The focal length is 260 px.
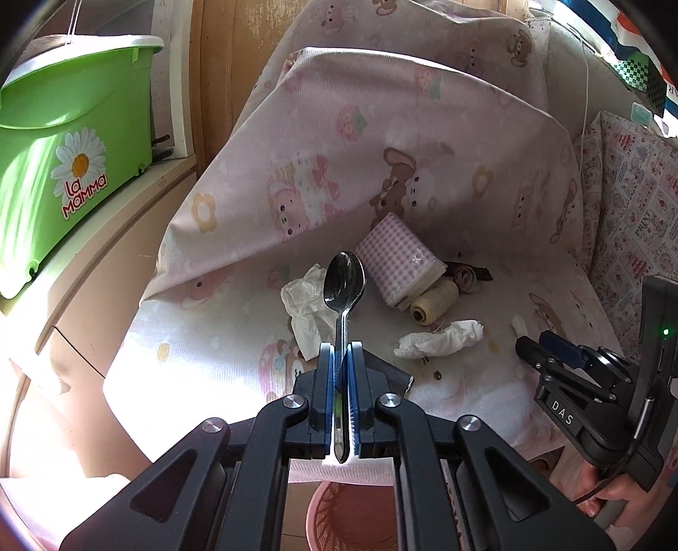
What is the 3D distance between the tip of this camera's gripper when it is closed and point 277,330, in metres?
0.074

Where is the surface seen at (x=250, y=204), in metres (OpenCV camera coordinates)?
(-0.073, -0.066, 0.203)

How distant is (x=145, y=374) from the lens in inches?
5.66

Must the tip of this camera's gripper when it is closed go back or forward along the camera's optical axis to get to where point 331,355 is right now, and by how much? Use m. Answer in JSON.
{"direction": "back", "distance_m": 0.019}

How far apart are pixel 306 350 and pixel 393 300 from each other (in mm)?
76

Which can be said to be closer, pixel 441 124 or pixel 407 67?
pixel 407 67

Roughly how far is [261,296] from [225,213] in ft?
0.256

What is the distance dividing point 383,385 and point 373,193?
0.556 ft

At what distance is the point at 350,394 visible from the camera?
8.7 cm

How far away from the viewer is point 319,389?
87mm

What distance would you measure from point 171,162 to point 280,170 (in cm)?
38.7

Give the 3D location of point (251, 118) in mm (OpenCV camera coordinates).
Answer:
(-69, -132, 171)

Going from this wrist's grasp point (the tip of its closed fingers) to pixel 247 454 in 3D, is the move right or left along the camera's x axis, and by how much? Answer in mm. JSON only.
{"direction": "left", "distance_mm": 23}

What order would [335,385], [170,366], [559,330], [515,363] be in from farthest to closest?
[559,330] → [515,363] → [170,366] → [335,385]

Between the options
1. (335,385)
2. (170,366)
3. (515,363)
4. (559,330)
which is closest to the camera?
(335,385)

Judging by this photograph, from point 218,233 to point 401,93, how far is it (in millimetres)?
199

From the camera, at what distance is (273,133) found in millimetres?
181

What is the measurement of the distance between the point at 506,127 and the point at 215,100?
64.1 cm

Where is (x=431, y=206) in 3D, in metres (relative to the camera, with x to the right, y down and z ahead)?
(0.090, -0.073, 0.230)

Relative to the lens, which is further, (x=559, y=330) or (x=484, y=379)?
(x=559, y=330)

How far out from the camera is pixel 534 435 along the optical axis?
13.0cm

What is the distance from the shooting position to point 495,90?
0.517ft

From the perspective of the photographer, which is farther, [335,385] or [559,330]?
[559,330]

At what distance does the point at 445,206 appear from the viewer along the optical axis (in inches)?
8.98

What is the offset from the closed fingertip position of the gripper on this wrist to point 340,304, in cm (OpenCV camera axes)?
(0.2, -2.3, 1.8)

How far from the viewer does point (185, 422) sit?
0.422ft

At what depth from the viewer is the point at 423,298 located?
0.197 m
